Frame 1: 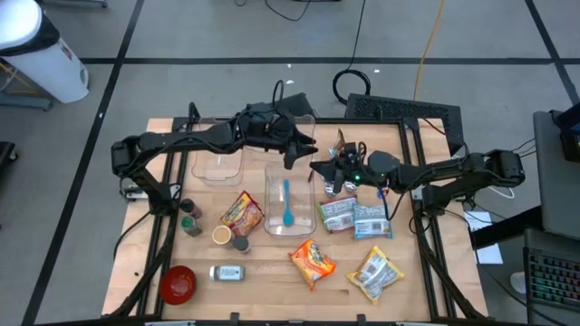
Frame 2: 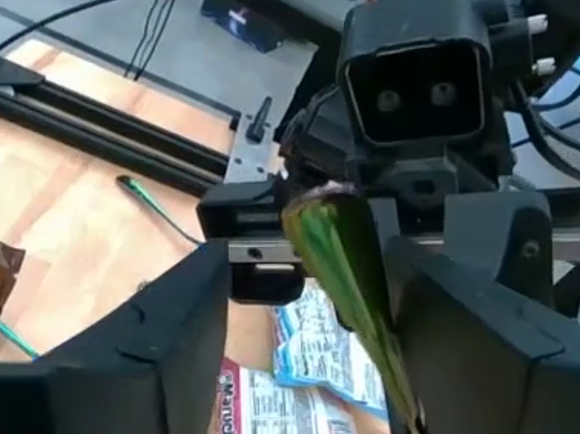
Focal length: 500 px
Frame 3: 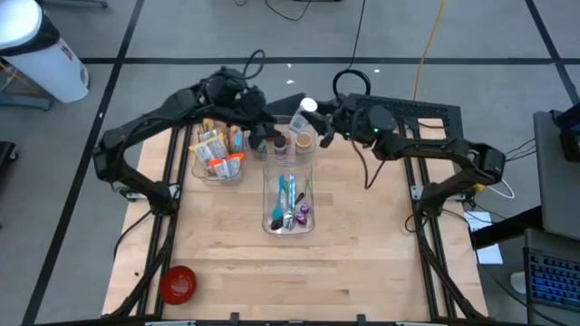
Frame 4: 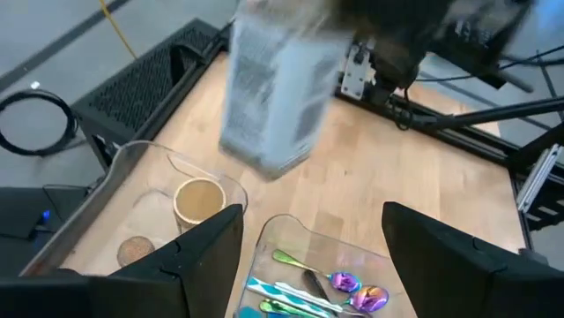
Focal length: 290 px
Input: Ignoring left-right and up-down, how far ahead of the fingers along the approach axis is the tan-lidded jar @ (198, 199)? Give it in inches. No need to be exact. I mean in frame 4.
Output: Something like 8 inches.
